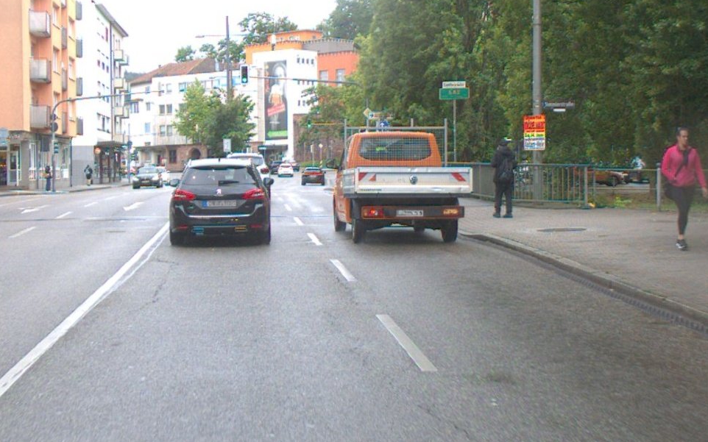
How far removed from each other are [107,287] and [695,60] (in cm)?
1866

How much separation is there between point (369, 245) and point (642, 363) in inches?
420

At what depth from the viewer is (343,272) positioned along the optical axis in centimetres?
1555

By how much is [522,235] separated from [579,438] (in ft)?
44.0

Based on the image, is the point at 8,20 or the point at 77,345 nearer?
the point at 77,345

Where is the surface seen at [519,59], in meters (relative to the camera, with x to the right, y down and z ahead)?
(4.49, -4.21, 32.67)

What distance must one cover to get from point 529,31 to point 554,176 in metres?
4.15

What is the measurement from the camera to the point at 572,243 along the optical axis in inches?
717

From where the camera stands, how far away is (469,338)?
33.1 feet

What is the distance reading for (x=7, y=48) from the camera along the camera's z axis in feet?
235

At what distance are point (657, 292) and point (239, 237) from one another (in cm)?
1039

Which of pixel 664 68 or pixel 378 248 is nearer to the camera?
pixel 378 248

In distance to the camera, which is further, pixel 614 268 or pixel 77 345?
pixel 614 268

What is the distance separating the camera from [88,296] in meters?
13.1

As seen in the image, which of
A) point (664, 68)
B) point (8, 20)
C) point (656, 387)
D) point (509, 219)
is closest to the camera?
point (656, 387)

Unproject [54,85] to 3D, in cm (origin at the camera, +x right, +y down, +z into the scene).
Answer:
(-2003, -860, 7819)

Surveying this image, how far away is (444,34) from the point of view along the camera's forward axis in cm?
5990

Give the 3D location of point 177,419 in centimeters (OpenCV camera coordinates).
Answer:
(-105, 112, 703)

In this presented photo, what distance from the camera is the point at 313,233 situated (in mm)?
23023

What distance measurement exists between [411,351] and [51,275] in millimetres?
7641

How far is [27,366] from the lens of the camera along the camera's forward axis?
8.65 metres

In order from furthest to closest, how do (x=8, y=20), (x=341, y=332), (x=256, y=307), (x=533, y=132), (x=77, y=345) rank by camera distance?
1. (x=8, y=20)
2. (x=533, y=132)
3. (x=256, y=307)
4. (x=341, y=332)
5. (x=77, y=345)

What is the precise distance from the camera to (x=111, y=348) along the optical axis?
9.63 metres
